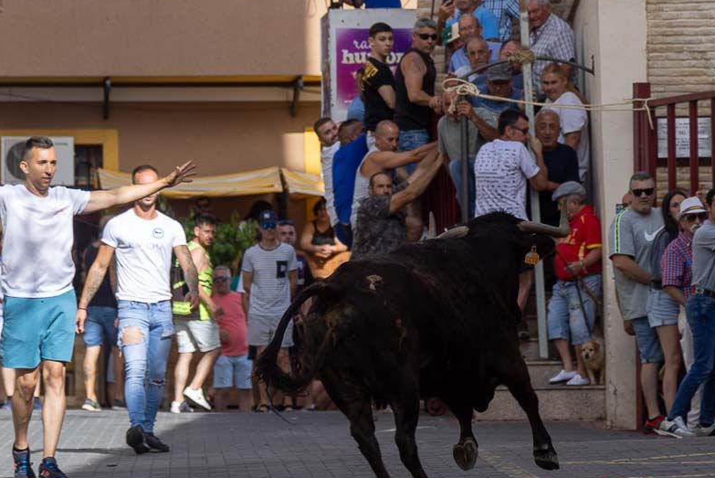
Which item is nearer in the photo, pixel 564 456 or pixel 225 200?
pixel 564 456

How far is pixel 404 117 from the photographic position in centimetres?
1699

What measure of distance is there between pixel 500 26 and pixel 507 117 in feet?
6.93

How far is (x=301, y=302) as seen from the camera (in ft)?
29.4

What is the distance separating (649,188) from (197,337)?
6.41m

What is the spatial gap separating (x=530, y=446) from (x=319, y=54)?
67.4 ft

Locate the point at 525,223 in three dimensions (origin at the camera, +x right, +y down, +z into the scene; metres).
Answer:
(0.94, -0.09, 10.03)

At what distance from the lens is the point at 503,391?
52.6ft

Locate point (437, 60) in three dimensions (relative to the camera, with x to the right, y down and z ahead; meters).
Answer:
(0.91, -2.02, 20.40)

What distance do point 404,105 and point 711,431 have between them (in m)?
5.01

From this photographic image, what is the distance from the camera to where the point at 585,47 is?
16.8 m

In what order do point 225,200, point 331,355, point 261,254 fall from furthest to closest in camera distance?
1. point 225,200
2. point 261,254
3. point 331,355

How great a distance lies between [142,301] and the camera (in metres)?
13.5

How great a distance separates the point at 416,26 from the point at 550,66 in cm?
168

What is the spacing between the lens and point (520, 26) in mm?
16604

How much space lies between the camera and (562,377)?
51.5 feet

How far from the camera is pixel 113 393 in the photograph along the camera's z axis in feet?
69.2

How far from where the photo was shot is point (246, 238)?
26.0 m

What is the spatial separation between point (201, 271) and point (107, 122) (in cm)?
1483

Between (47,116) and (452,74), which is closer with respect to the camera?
(452,74)

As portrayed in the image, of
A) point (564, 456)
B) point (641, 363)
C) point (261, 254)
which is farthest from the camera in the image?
point (261, 254)

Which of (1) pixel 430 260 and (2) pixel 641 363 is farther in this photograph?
(2) pixel 641 363

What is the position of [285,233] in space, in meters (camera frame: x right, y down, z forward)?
(-0.84, -0.06, 21.08)
